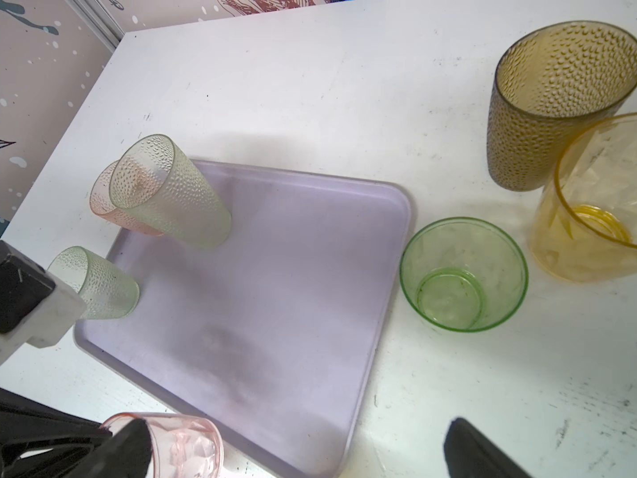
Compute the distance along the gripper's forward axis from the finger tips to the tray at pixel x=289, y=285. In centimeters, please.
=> 21.0 cm ahead.
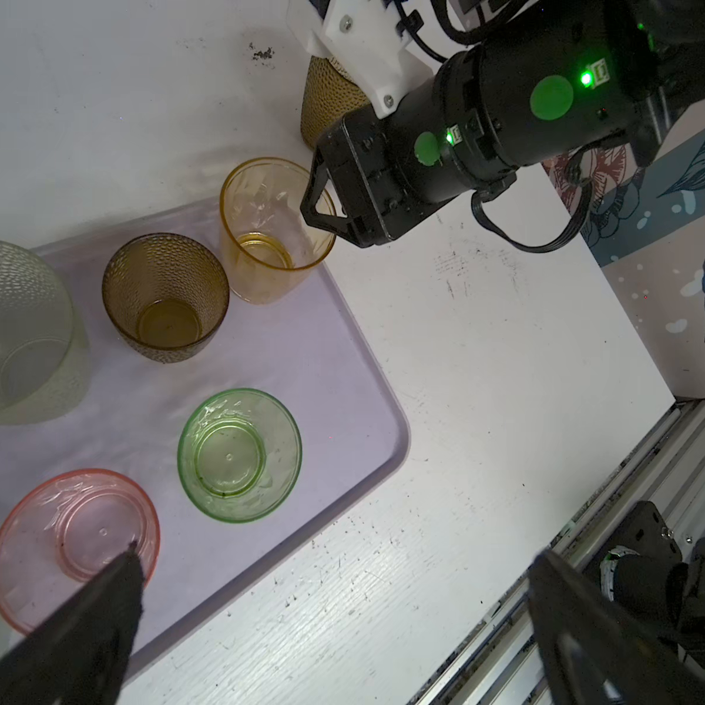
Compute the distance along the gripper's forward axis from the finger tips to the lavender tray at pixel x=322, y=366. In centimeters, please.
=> 24.8 cm ahead.
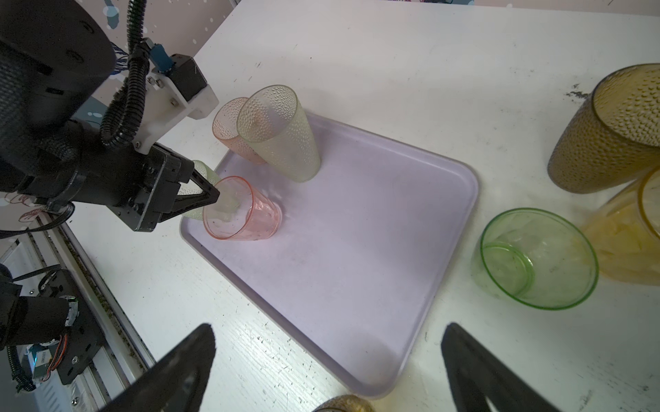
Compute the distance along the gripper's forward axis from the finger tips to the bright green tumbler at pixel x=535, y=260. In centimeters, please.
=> 11.9 cm ahead.
